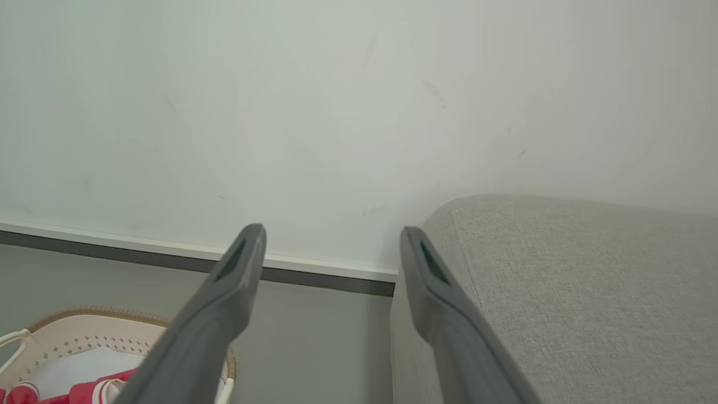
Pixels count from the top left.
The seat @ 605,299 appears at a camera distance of 28.4 cm.
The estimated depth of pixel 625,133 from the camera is 55.0 cm.
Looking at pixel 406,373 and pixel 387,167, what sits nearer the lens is pixel 406,373.
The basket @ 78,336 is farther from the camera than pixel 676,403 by 24.2 cm.
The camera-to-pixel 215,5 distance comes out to 48.3 cm.
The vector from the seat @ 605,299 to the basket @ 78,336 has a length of 64.1 cm.
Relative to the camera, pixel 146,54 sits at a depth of 51.8 cm.
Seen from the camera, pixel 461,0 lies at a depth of 47.2 cm.
